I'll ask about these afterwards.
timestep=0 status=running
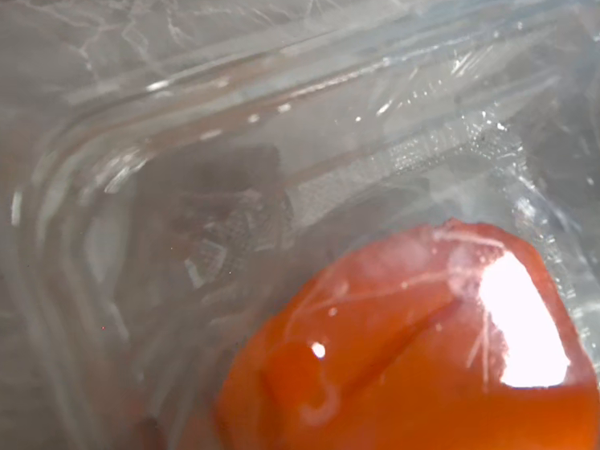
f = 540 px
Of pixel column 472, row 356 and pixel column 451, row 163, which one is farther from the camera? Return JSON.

{"value": "pixel column 451, row 163"}

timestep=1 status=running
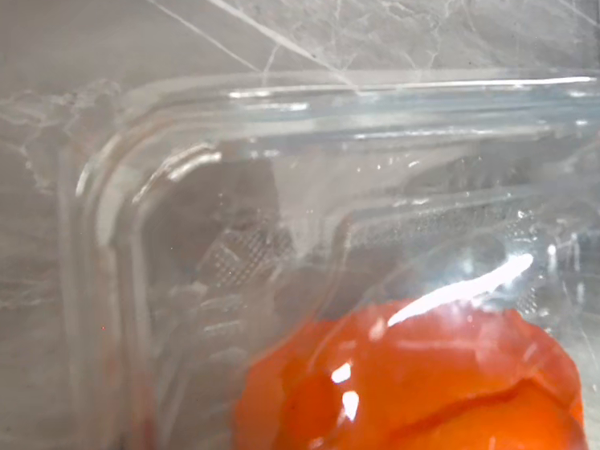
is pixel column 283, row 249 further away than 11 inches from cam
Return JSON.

{"value": false}

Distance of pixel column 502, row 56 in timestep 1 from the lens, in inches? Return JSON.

{"value_in": 6.5}

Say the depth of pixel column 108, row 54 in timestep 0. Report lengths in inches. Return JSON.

{"value_in": 5.6}

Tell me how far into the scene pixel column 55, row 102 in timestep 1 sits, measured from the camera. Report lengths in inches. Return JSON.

{"value_in": 5.8}

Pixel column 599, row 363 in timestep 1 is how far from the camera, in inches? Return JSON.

{"value_in": 6.4}

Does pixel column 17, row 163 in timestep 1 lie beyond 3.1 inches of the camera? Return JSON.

{"value": true}

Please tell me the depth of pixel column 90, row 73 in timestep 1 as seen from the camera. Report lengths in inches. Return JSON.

{"value_in": 5.9}

